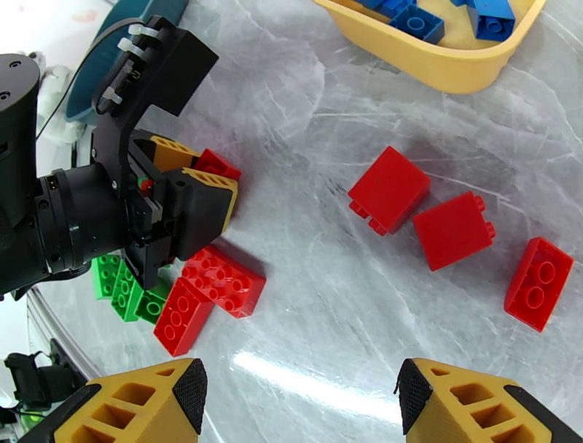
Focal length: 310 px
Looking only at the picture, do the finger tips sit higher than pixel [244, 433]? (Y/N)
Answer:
Y
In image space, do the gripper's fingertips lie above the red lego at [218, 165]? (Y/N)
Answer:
N
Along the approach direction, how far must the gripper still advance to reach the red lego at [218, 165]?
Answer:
0.170 m
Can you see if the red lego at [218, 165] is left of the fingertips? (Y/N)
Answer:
Y
